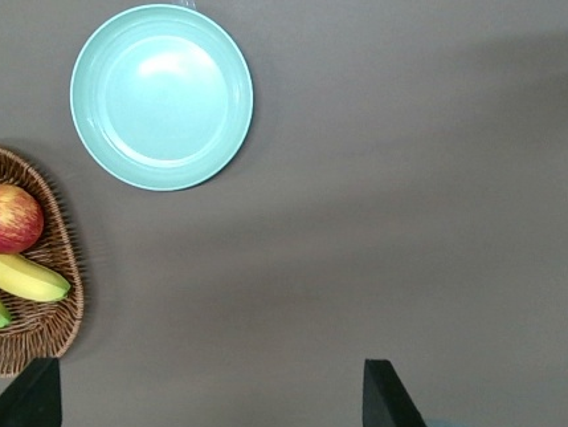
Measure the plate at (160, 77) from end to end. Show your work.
Real span ≈ 19.8 cm
Edge pixels: (161, 4), (161, 190)
Span in pixels = 190 − 4 = 186 px
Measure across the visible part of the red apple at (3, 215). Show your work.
Real span ≈ 7.1 cm
Edge pixels: (3, 184), (3, 252)
Span in pixels = 252 − 184 = 68 px
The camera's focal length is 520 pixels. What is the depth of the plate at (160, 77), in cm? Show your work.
Distance = focal length × real span / span in pixels = 520 × 19.8 / 186 = 55.4 cm
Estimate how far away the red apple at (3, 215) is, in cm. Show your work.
Distance = focal length × real span / span in pixels = 520 × 7.1 / 68 = 54.3 cm
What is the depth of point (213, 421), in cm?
62.9
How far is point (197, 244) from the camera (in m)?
0.597
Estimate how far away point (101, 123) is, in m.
0.569
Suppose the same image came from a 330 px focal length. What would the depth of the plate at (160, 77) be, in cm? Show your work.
Distance = focal length × real span / span in pixels = 330 × 19.8 / 186 = 35.1 cm
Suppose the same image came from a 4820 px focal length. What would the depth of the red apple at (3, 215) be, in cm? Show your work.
Distance = focal length × real span / span in pixels = 4820 × 7.1 / 68 = 503.3 cm
